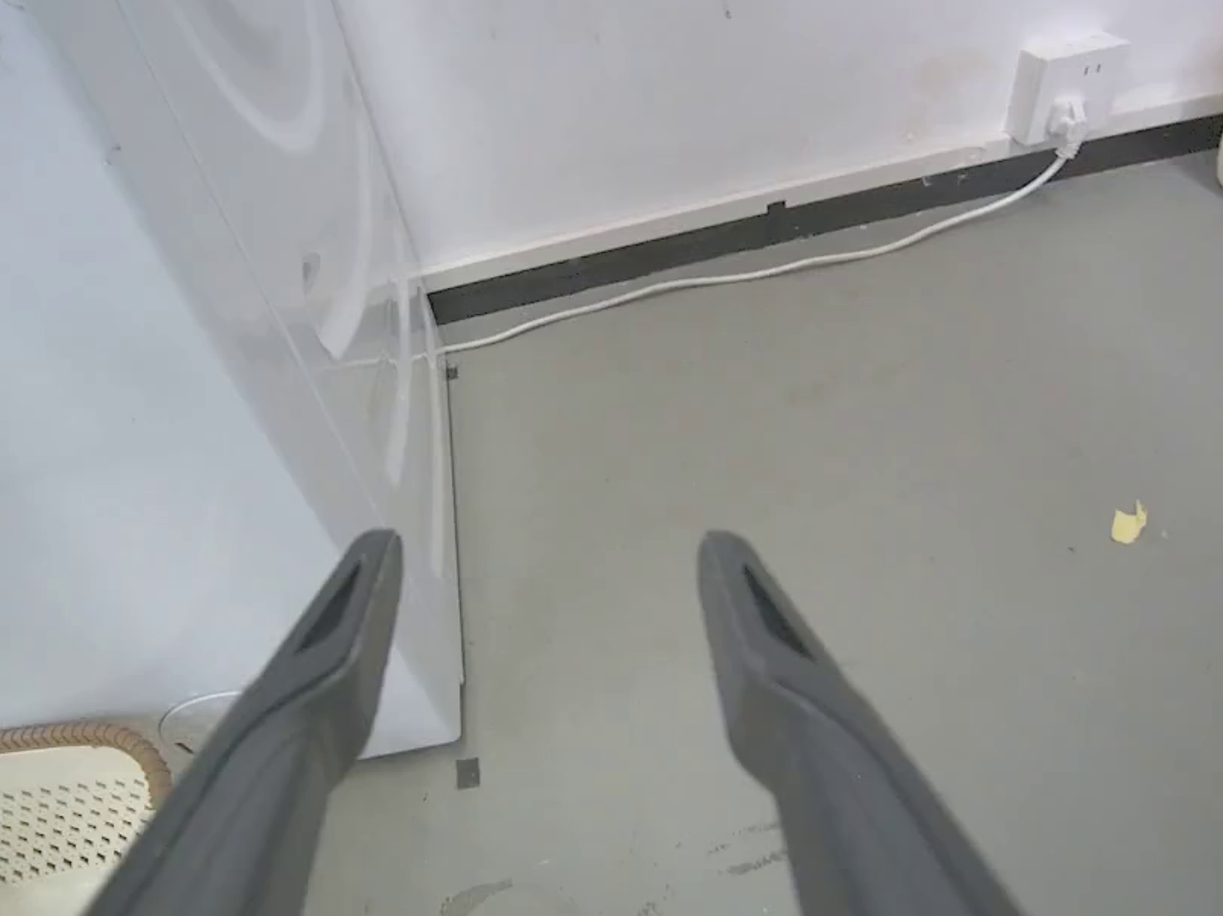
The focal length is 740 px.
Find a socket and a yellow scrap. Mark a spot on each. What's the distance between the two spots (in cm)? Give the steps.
Socket: pixel (1064, 70), depth ≈ 71.1 cm
Yellow scrap: pixel (1129, 522), depth ≈ 53.5 cm
Offset across the image ≈ 45.3 cm
Depth offset = 71.1 − 53.5 = 17.6 cm
Straight-line distance = √(offset across the image² + depth offset²) = √(45.3² + 17.6²) = 48.6 cm
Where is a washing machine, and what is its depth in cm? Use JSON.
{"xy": [18, 352], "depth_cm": 24.8}
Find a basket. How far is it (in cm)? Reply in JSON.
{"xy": [62, 790], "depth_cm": 43.9}
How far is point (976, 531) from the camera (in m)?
0.56
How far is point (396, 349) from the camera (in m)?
0.56
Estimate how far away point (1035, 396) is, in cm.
62.7
